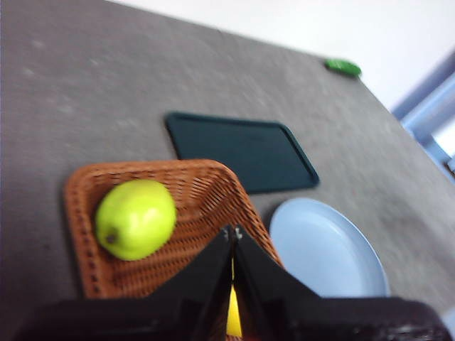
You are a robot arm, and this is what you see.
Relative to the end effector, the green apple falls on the left.
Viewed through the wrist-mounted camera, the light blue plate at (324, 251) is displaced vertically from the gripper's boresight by 21.6 centimetres down.
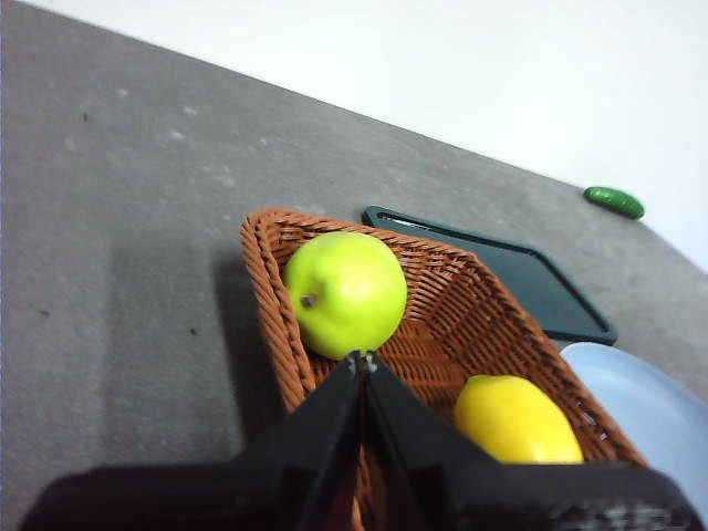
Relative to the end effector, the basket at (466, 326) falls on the right.
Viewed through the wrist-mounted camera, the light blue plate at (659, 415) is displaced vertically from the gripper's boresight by 20.8 centimetres down.
